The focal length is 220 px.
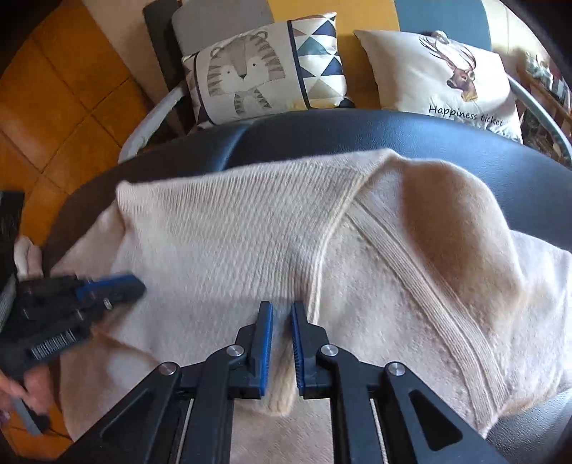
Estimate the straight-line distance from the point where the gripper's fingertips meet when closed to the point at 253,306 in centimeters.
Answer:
1.9

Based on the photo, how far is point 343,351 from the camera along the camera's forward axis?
76 mm

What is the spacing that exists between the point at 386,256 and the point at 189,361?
0.15 meters

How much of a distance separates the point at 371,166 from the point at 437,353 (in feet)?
0.45

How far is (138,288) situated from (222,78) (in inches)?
25.31

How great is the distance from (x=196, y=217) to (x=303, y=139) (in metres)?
0.14

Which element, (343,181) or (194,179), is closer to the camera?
(343,181)

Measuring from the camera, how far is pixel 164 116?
540 mm

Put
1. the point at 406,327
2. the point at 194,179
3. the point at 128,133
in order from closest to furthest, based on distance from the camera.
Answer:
the point at 406,327
the point at 194,179
the point at 128,133

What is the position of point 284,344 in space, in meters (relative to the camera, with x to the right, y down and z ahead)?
(0.001, 0.056, 0.117)

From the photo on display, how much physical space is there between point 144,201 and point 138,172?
17.2 centimetres

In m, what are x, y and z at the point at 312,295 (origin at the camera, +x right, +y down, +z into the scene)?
(0.017, 0.027, 0.121)

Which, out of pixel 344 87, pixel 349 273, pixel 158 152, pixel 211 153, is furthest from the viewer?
pixel 344 87

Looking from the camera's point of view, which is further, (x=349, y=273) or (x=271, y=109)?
(x=271, y=109)

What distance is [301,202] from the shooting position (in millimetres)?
151

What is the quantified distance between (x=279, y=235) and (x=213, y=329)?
7.6cm

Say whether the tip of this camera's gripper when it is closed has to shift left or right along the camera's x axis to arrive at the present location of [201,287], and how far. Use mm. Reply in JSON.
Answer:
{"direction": "left", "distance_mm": 58}

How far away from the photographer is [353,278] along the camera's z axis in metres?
0.13

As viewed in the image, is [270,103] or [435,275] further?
[270,103]

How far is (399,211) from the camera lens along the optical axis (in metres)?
0.13

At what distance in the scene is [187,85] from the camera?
1.822ft

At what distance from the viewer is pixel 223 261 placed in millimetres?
149

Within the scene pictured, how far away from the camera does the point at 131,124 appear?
86.1cm

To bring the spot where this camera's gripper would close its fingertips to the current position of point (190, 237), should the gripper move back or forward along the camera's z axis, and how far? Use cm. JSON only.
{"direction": "forward", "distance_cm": 3.7}

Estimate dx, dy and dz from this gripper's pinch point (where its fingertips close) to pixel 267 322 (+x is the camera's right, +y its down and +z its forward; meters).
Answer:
(-0.008, -0.001, -0.029)

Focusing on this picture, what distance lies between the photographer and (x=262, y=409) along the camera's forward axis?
0.10 meters

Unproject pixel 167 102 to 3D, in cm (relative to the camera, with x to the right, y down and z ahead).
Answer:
(-38.2, -48.2, 54.0)
